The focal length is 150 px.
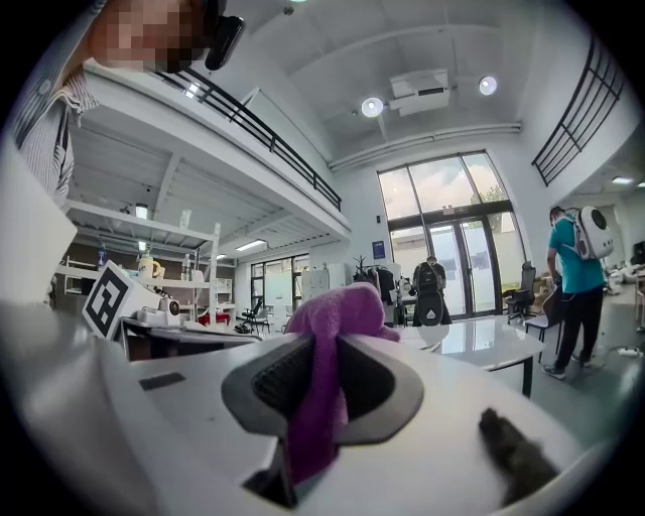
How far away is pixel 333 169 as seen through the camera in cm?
447.4

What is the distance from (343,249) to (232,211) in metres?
2.929

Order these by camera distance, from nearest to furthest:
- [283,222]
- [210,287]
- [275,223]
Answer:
[210,287], [275,223], [283,222]

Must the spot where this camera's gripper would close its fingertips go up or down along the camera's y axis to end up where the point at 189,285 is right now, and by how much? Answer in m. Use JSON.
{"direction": "down", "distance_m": 0.182}

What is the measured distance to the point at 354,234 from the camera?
13.667 feet

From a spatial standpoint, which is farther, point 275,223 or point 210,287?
point 275,223

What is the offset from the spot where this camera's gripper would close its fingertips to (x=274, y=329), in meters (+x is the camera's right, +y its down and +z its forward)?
(-1.708, 2.314, 4.565)

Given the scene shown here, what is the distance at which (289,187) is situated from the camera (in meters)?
2.259

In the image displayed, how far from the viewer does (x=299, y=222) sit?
11.863ft

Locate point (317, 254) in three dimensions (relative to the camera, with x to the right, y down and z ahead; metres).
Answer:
(-0.251, -0.113, 4.689)

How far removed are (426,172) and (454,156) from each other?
1.052 m

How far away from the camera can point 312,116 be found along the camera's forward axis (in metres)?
3.248

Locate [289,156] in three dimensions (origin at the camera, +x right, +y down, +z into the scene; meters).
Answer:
(-0.723, -2.020, 2.663)

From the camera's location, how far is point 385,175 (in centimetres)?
425.2

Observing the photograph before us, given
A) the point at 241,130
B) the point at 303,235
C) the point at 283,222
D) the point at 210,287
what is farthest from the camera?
the point at 303,235

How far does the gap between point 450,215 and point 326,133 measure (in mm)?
4283

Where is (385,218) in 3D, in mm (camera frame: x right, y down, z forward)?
(1577, -1063, 3829)

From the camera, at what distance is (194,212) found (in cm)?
250.0

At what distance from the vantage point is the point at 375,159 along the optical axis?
4059 millimetres

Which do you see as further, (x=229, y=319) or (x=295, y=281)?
(x=295, y=281)

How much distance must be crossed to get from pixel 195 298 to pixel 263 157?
1.954 meters

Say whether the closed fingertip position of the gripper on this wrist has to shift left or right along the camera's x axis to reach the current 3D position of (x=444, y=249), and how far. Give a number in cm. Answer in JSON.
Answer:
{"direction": "right", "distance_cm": 296.7}

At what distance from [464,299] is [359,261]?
2773mm

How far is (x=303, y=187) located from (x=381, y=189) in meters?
2.720

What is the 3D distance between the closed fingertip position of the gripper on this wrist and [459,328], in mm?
1253

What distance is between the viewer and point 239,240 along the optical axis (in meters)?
4.298

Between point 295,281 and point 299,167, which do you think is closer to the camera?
point 299,167
